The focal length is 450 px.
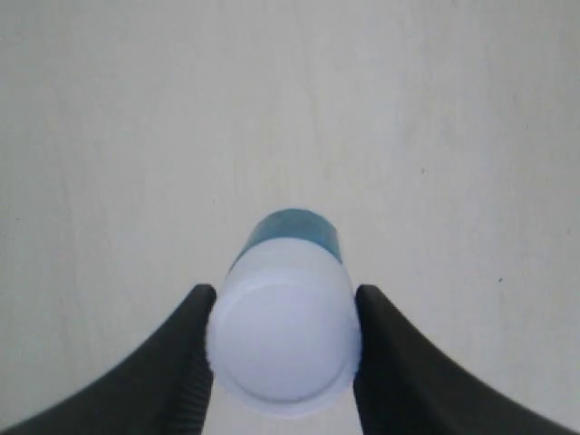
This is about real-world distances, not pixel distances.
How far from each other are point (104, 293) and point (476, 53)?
0.955 feet

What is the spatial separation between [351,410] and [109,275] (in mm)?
176

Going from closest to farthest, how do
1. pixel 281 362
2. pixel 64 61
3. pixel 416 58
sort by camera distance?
pixel 281 362 → pixel 64 61 → pixel 416 58

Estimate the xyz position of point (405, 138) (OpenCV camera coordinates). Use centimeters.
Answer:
(7.9, -4.1, 30.2)

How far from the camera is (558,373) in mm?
304

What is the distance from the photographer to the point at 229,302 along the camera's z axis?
0.298 feet

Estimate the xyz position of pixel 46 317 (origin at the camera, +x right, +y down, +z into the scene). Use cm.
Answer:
(-14.7, 7.2, 27.4)

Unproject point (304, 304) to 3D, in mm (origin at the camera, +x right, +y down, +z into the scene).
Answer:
(3, 22, 91)

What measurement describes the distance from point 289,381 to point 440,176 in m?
0.240

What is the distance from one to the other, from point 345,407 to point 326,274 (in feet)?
0.745

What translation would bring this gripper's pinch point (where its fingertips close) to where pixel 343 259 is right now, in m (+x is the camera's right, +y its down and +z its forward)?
(0.037, 0.008, 0.174)

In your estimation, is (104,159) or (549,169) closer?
(104,159)

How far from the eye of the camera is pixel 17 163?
275 millimetres

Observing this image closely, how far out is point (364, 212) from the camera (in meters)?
0.297

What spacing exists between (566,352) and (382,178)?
0.172 m

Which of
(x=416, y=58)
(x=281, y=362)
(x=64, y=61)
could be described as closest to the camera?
(x=281, y=362)

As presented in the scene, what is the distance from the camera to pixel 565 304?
30.7 cm

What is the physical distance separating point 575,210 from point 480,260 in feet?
0.249

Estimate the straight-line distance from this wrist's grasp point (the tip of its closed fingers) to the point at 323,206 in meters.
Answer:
0.178

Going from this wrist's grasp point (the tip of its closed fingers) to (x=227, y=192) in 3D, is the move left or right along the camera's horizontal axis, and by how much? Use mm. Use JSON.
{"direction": "left", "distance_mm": 39}

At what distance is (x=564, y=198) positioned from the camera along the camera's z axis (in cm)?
31.0

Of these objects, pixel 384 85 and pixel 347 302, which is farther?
pixel 384 85

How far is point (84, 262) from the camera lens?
0.278 meters

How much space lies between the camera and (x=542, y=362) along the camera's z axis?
0.303 meters

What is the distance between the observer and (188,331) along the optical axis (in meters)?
0.090

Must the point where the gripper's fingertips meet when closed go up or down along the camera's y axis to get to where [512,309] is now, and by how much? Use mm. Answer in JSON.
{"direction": "down", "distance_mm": 42}

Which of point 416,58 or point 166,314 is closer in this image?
point 166,314
